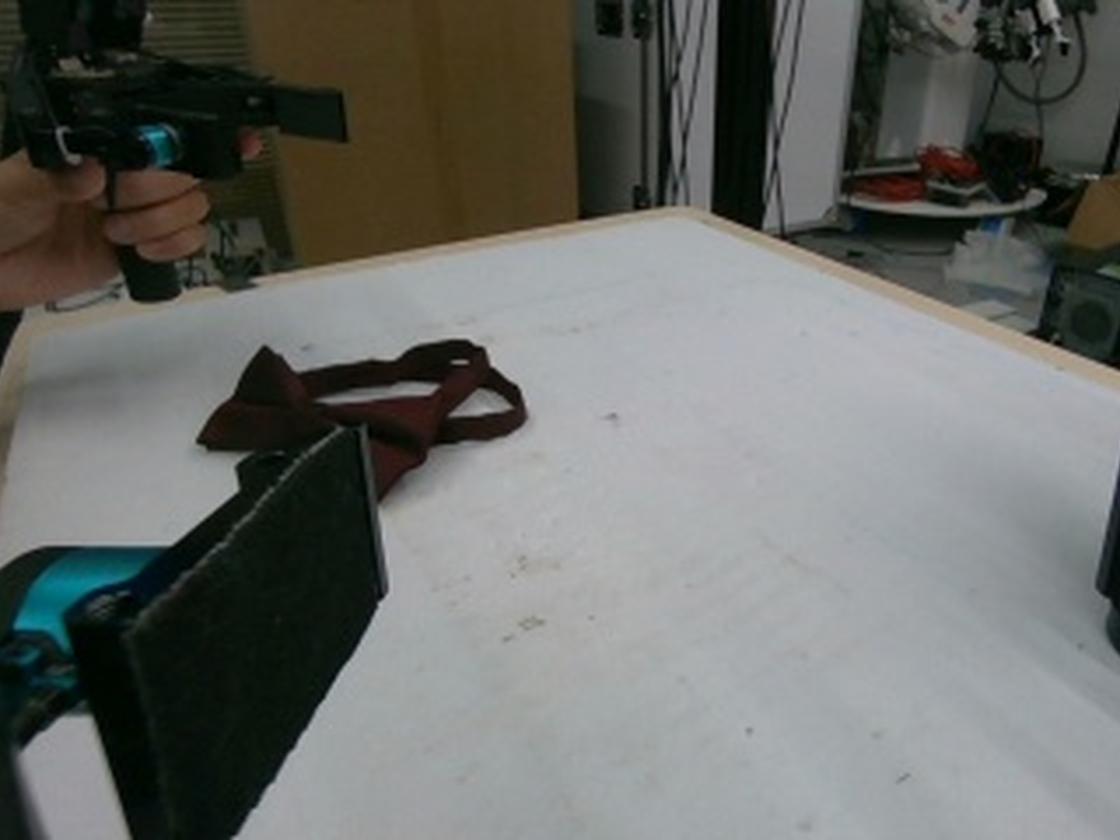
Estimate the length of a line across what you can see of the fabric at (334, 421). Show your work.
Actual size ~ 15.1 cm
Opposite edges: (204, 426), (525, 414)
Size in pixels = sqrt((525 - 204)**2 + (426 - 414)**2) = 321 px
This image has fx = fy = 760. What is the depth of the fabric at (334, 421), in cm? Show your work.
Distance = focal length * actual size / size in pixels = 760 * 15.1 / 321 = 35.8 cm
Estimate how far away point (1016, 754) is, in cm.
21.9
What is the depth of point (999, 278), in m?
2.391
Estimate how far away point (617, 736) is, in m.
0.225
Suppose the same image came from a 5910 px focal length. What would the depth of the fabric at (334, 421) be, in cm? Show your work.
Distance = focal length * actual size / size in pixels = 5910 * 15.1 / 321 = 278.0 cm
